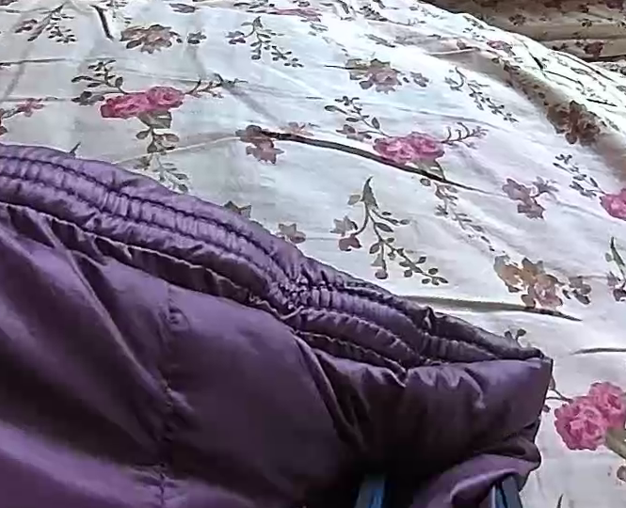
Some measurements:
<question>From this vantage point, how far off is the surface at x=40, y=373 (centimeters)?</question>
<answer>8.6</answer>
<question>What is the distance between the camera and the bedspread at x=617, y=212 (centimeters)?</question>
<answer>22.8</answer>
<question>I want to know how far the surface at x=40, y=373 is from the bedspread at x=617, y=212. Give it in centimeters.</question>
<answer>23.0</answer>
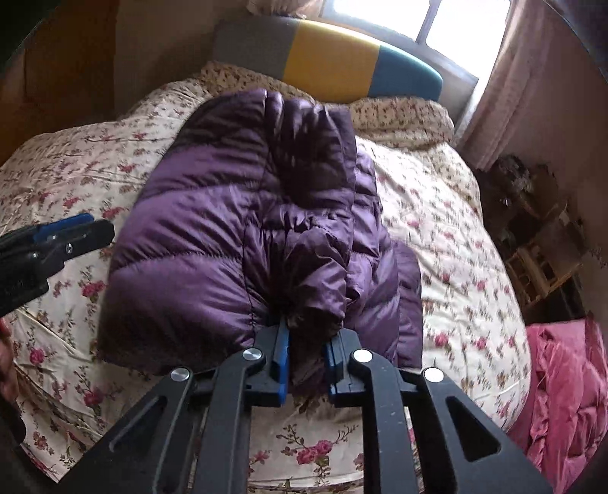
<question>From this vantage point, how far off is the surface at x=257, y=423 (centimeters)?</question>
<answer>14.5</answer>
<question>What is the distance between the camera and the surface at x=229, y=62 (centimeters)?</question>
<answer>73.9</answer>
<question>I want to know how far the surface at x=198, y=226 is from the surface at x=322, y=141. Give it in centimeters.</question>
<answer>11.1</answer>
